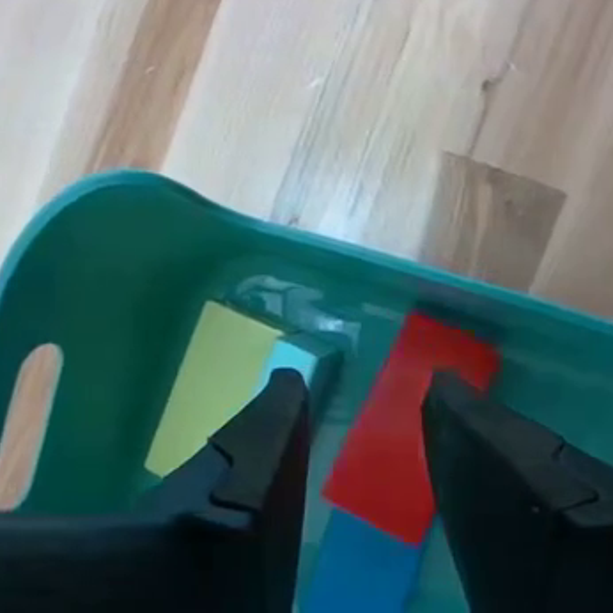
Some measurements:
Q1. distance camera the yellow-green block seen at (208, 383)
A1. Roughly 18.3cm.

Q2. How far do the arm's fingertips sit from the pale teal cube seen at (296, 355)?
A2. 6.1cm away.

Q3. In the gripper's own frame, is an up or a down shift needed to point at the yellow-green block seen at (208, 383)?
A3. Move down.

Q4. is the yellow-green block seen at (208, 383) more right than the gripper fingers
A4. No.

